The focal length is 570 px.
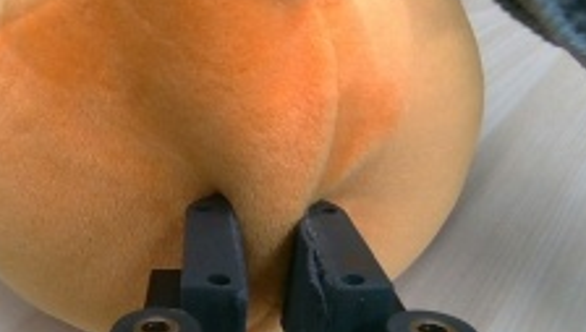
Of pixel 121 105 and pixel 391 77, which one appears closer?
pixel 121 105

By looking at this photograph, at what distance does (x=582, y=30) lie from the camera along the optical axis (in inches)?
5.45

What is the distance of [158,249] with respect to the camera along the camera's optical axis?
100mm

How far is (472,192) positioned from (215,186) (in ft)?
0.631

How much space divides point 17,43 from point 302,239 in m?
0.061

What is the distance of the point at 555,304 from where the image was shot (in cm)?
23.6

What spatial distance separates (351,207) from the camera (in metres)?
0.117

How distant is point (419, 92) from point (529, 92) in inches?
9.46

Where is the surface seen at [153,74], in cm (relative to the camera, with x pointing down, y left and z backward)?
(-1.5, 2.3, -9.2)

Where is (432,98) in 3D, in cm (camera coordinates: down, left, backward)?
(-1.5, -3.2, -13.9)

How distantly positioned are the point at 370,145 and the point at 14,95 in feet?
0.213

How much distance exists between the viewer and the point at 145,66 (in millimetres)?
92

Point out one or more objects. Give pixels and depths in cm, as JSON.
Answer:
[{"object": "orange plush toy", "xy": [181, 98], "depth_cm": 9.2}]

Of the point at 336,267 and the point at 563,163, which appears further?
the point at 563,163

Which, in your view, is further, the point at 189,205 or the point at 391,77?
the point at 391,77

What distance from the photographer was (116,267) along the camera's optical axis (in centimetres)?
10.1

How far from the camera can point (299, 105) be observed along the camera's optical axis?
94 mm

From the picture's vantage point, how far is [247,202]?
9.6 centimetres
